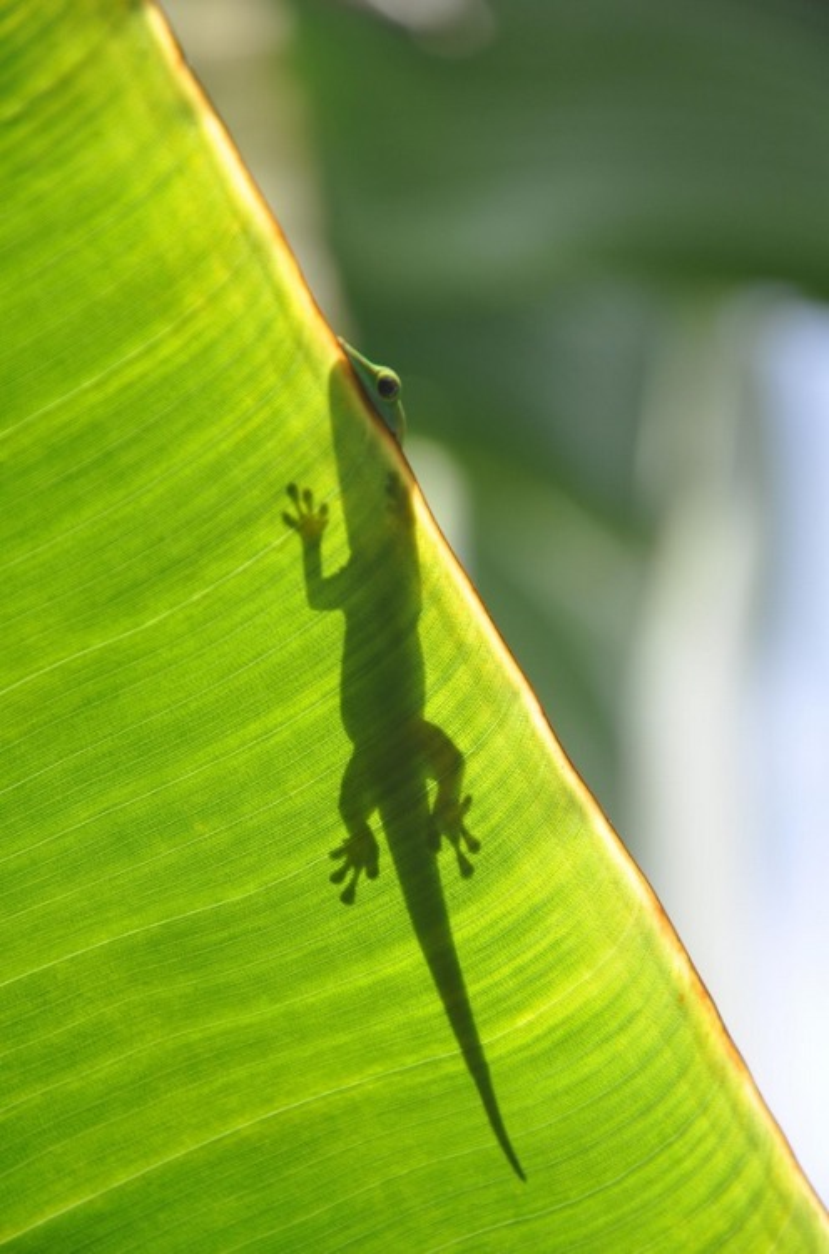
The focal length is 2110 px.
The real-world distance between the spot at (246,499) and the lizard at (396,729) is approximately 4.2 cm.
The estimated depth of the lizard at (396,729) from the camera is 29.6 cm.
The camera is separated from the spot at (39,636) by 28.0 cm.
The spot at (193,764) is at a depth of 28.8 cm.
